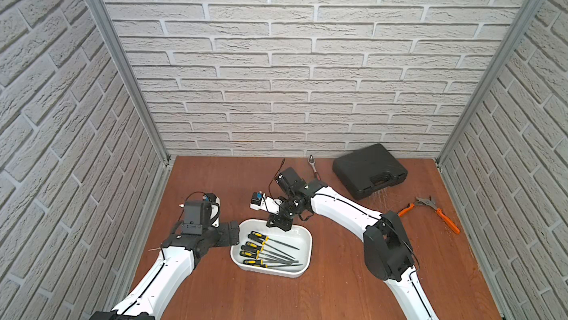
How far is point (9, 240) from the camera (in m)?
0.568
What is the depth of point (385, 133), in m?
1.180
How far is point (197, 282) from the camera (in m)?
0.901
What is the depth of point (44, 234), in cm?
65.0
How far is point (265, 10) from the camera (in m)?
0.826
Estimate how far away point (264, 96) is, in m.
1.045
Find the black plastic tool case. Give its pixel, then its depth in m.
(364, 172), 1.139 m
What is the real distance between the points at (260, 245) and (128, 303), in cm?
52.4
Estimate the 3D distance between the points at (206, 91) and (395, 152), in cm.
80.3
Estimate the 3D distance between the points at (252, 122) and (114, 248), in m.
0.644
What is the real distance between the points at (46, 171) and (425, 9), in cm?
105.6
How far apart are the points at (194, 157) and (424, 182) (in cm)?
96.1
